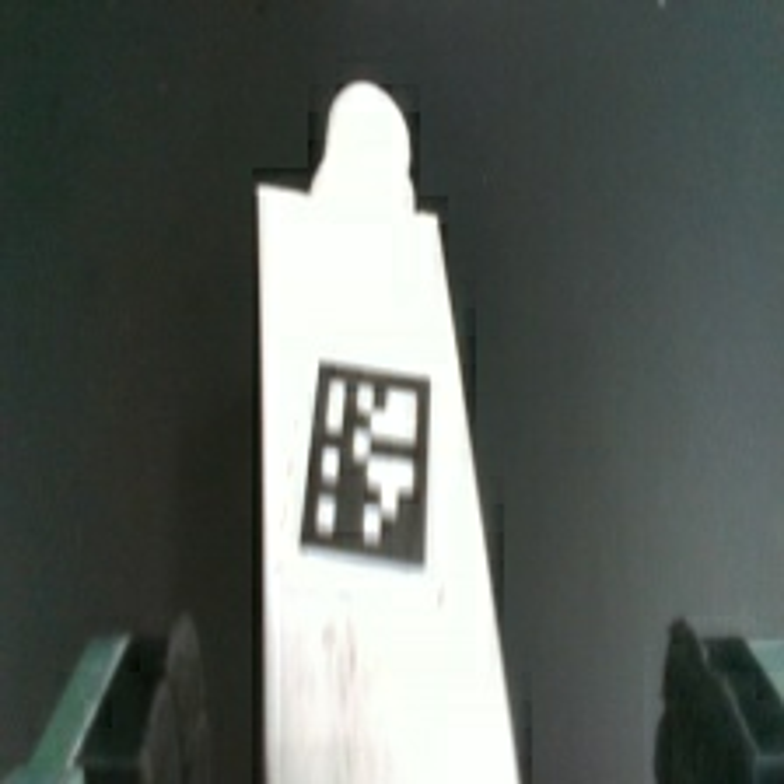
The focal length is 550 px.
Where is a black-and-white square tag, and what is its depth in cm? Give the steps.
Position in the image: (365, 495)
Edge pixels: (309, 457), (424, 468)
Span in the image = sqrt((424 - 309)**2 + (468 - 457)**2) = 116 px
Physical span ~ 1.9 cm
Depth = focal length * physical span / span in the image = 550 * 1.9 / 116 = 9.0 cm
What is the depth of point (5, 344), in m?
0.139
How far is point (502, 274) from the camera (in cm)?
14.9
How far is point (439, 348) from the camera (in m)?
0.098
